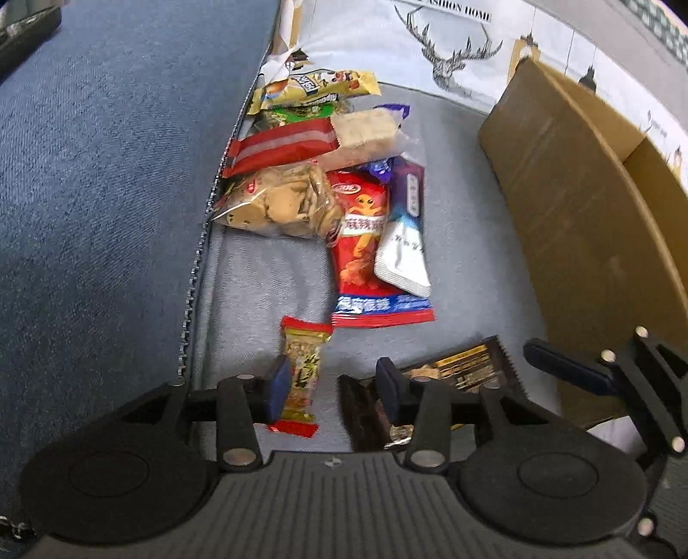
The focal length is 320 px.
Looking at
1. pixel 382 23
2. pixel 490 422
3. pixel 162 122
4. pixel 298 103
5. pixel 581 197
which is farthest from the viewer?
pixel 382 23

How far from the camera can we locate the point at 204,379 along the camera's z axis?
6.30 inches

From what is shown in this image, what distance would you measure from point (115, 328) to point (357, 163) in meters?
0.210

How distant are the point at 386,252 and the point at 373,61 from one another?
361 millimetres

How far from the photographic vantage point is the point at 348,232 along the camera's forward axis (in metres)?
0.220

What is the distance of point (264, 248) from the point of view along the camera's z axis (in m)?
0.212

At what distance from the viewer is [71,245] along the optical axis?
0.207ft

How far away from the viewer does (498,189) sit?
29.7 cm

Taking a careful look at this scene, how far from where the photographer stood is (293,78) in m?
0.243

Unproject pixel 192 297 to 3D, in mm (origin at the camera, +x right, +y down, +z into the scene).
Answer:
(-78, 5, 163)

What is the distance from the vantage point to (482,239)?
26.0 cm

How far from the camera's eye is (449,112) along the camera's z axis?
348 mm

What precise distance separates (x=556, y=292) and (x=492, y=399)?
0.658 ft

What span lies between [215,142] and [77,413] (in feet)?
0.575

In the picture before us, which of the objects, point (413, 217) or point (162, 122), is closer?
point (162, 122)

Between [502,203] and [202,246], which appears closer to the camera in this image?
[202,246]

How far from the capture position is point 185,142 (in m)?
0.131

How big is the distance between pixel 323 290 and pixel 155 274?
0.375 feet

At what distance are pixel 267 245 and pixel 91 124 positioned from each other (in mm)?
149

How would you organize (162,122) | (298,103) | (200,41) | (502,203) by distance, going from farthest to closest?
(502,203)
(298,103)
(200,41)
(162,122)

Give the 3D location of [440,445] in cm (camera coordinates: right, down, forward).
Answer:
(2.4, 3.6, 6.3)

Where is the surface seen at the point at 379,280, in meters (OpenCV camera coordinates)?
(0.028, -0.005, 0.206)

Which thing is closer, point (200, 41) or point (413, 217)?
point (200, 41)
